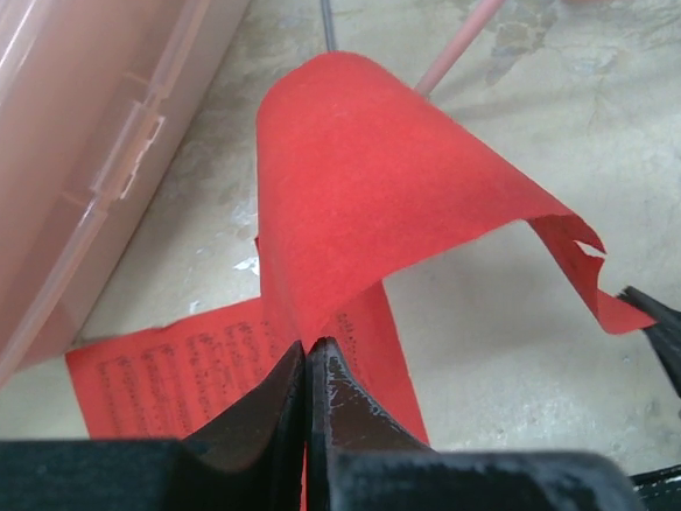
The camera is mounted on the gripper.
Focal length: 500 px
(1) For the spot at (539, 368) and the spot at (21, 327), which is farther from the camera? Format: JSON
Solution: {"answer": "spot at (539, 368)"}
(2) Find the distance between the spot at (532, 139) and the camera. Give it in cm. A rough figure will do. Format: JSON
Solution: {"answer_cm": 45}
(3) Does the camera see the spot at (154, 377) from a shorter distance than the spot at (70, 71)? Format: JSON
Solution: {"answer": false}
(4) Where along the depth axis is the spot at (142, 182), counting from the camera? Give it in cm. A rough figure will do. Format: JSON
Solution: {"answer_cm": 42}
